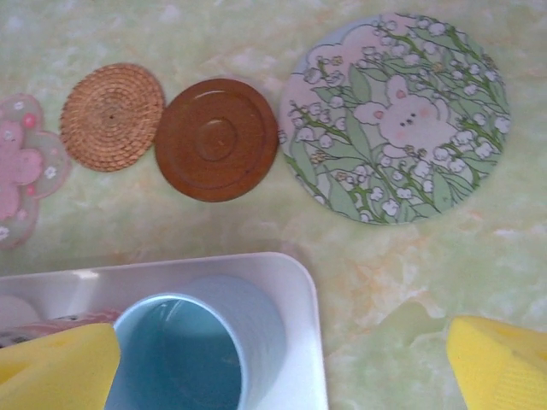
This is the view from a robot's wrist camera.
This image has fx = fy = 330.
Query: To slide the round wicker coaster near <111, 115> to the horizontal centre of the photo, which way should it move, right or left?
Result: right
Query: In which direction, left or right, would the round wicker coaster near <111, 115> travel across the frame if it were taken away from the middle?
Result: left
Query: Suppose the light blue cup was the goal and the gripper had been traveling to the left as the camera sees it. Has it overshot or stopped short?
Result: stopped short
